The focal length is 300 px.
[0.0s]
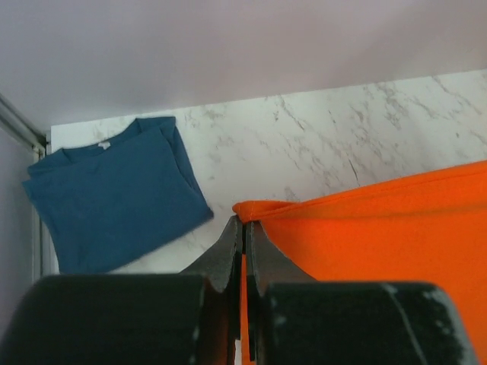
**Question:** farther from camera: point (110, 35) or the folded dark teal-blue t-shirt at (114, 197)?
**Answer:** the folded dark teal-blue t-shirt at (114, 197)

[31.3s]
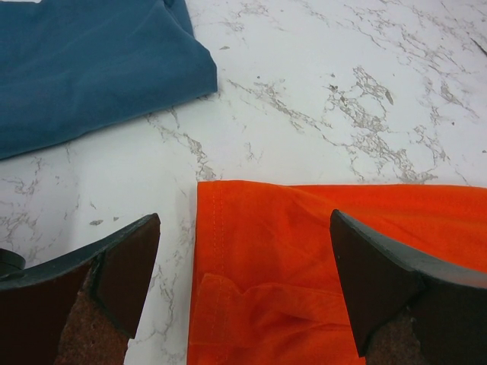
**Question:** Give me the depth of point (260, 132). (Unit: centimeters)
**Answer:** 27.8 cm

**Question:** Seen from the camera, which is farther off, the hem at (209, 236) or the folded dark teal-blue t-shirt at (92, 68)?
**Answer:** the folded dark teal-blue t-shirt

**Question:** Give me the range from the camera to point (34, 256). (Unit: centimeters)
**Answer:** 21.8 cm

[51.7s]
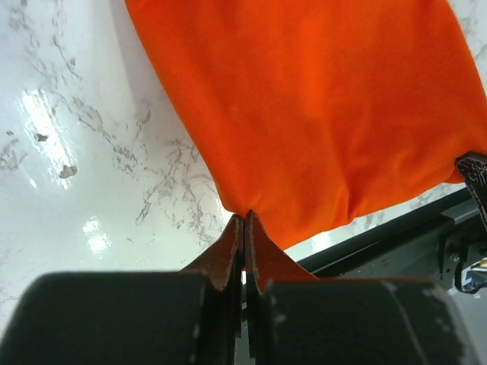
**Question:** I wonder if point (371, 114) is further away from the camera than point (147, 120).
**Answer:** yes

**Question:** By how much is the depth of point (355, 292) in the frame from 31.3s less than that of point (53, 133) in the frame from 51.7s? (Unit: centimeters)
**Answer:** 5.9 cm

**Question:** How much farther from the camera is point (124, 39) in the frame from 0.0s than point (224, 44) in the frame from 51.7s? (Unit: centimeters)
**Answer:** 26.3 cm

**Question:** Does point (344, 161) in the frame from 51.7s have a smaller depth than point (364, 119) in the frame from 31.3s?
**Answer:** yes

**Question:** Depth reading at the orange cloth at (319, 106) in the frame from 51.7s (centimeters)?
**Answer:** 21.4 cm

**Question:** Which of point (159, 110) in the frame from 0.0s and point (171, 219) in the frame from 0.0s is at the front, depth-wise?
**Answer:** point (171, 219) in the frame from 0.0s

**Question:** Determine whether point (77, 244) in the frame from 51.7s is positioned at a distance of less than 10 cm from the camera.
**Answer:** no

